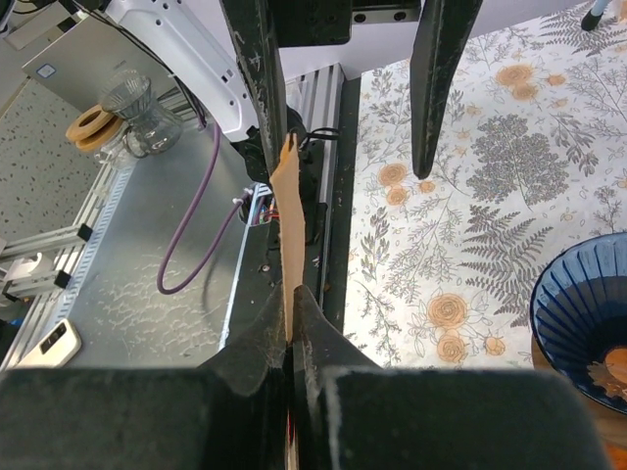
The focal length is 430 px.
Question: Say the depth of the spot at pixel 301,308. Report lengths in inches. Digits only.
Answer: 4.5

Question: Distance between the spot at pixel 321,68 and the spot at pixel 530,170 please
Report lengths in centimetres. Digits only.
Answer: 46.1

